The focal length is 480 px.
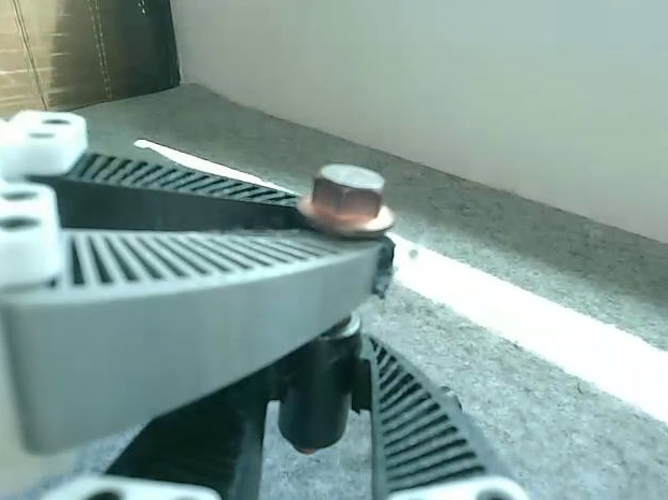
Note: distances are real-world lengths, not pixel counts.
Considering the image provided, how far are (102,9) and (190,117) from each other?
0.606 ft

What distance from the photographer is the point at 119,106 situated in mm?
647

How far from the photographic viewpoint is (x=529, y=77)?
16.76 inches

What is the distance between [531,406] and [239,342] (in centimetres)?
24.1

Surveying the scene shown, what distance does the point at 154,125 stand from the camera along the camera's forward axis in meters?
0.595

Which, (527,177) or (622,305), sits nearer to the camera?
(622,305)

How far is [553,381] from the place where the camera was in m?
0.279

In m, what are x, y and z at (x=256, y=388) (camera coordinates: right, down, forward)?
(-0.016, 0.029, 0.102)

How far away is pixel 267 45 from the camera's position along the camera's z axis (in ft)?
1.984

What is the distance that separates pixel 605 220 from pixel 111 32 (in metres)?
0.638

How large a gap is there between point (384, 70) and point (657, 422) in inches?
15.77

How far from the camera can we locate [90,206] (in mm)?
93

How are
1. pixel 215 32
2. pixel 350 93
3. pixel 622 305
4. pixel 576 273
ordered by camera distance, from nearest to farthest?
1. pixel 622 305
2. pixel 576 273
3. pixel 350 93
4. pixel 215 32

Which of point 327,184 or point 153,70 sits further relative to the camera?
point 153,70

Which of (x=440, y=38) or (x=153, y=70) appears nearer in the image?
(x=440, y=38)

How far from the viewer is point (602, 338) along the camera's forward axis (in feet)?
1.017

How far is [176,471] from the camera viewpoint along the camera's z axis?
79 millimetres

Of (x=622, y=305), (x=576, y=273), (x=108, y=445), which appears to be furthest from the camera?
(x=576, y=273)

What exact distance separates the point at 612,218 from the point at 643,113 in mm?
94

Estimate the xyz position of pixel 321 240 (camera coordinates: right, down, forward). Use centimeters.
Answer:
(-0.3, -0.2, 9.9)

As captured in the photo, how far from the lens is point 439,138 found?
1.658 feet

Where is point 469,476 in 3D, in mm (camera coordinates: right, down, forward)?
(22, 36, 78)

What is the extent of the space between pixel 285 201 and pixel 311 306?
0.114 ft
